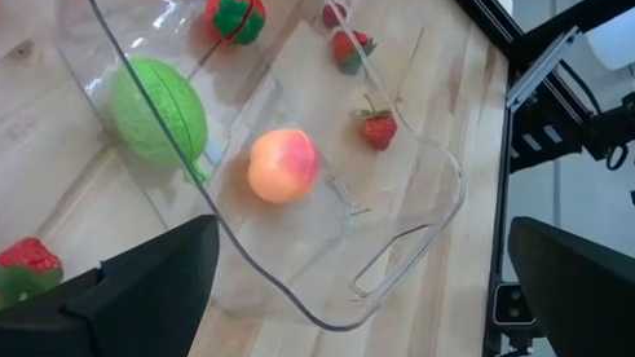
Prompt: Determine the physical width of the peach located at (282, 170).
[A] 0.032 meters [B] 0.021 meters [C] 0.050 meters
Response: [C]

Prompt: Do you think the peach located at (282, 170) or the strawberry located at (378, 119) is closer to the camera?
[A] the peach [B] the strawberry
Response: [A]

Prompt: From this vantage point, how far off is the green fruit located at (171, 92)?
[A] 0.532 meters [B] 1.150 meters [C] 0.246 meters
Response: [C]

